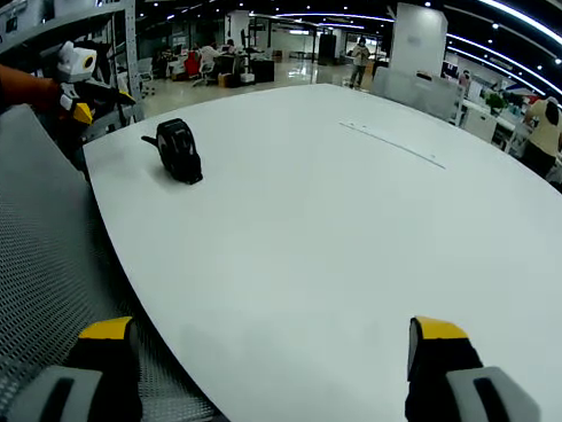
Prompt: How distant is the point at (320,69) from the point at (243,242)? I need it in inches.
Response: I get 224.6 in.

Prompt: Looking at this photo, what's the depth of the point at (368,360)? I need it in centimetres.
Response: Maybe 16.5 cm.

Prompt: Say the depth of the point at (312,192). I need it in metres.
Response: The point at (312,192) sits about 0.347 m away.

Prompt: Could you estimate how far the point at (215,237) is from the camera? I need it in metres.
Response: Looks like 0.268 m.

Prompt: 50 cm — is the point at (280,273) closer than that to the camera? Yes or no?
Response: yes

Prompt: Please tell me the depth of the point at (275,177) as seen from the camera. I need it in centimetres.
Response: Around 37.5 cm.

